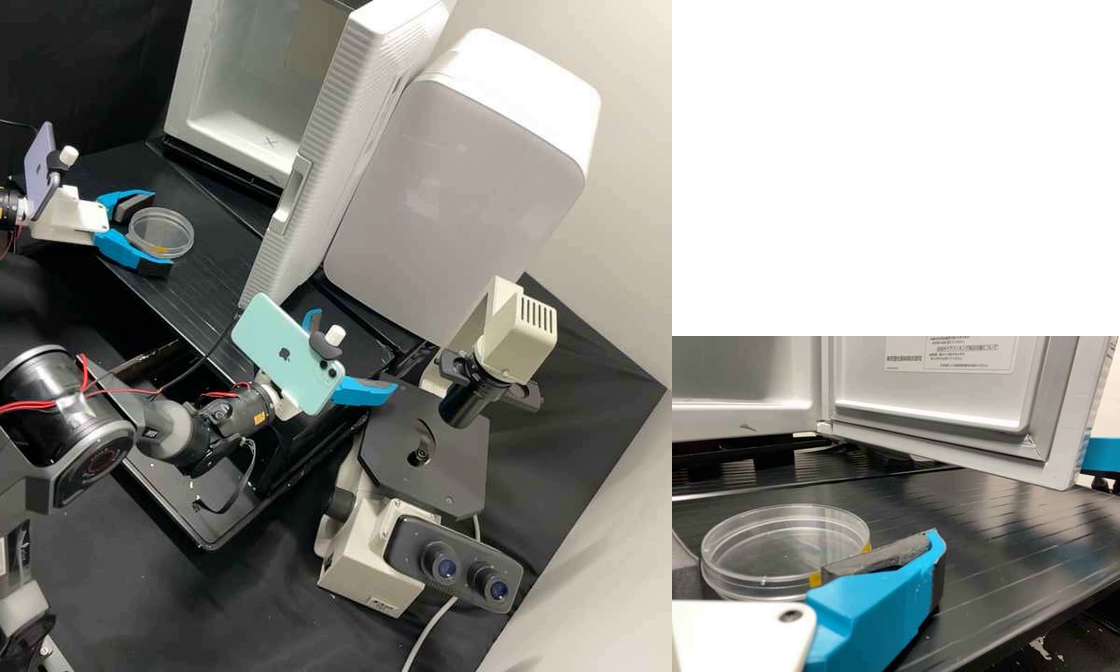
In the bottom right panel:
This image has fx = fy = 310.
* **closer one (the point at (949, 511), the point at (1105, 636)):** The point at (949, 511).
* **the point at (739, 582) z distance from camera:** 5.7 in.
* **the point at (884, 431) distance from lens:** 14.3 in.
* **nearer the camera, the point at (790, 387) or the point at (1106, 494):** The point at (1106, 494).
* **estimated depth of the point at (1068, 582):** 7.7 in.
